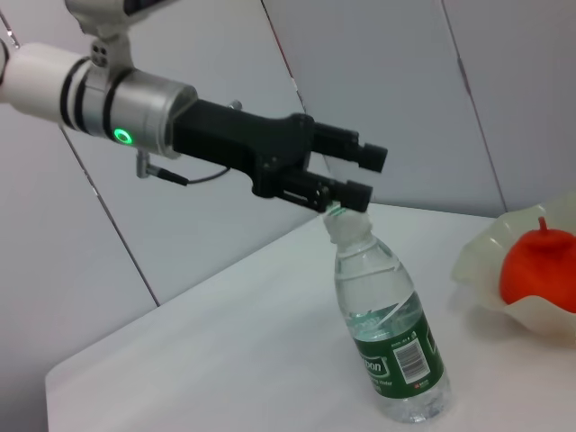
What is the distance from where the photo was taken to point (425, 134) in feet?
2.55

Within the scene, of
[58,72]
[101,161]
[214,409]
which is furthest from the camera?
[101,161]

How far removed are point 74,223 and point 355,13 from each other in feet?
1.71

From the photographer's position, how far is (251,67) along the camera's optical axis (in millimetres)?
954

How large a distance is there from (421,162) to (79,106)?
543 millimetres

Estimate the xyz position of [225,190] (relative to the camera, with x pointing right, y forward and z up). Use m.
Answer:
(-0.120, 0.953, 0.048)

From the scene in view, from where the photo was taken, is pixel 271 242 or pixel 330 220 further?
pixel 271 242

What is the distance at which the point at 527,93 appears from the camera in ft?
1.99

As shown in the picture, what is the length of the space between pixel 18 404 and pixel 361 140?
67.8 cm

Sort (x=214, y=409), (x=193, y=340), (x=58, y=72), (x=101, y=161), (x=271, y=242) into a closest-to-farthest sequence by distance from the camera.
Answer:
1. (x=58, y=72)
2. (x=214, y=409)
3. (x=193, y=340)
4. (x=101, y=161)
5. (x=271, y=242)

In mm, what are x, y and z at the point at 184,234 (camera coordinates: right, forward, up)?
(-185, 925, -29)

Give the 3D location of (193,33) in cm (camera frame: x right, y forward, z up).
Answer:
(-16.5, 89.7, 30.1)

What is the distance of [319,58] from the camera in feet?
2.94

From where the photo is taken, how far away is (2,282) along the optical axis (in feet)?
2.64

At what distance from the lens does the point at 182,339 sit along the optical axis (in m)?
0.75

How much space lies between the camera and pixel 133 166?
0.87 m

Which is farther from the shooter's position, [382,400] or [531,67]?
[531,67]

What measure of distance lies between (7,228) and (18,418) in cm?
29.2

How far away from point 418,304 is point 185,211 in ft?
1.92

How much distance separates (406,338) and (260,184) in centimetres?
15.8

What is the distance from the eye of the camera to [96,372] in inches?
30.18

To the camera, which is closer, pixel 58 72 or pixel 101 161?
pixel 58 72

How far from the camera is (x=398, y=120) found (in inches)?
31.85
